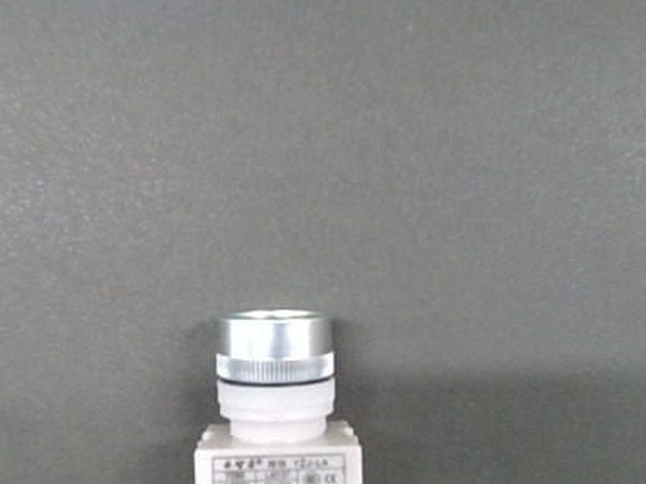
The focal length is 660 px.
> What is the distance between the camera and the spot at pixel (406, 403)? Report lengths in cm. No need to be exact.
17
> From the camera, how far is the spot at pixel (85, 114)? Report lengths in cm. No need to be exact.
17
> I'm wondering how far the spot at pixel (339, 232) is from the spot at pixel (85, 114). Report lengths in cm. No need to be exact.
7
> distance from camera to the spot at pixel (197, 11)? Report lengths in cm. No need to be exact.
18
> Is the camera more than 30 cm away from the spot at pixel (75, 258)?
no
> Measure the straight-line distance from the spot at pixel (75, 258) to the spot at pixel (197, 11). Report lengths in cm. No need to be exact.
7
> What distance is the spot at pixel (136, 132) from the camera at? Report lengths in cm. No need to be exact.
17
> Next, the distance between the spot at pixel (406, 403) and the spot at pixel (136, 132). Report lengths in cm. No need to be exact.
10
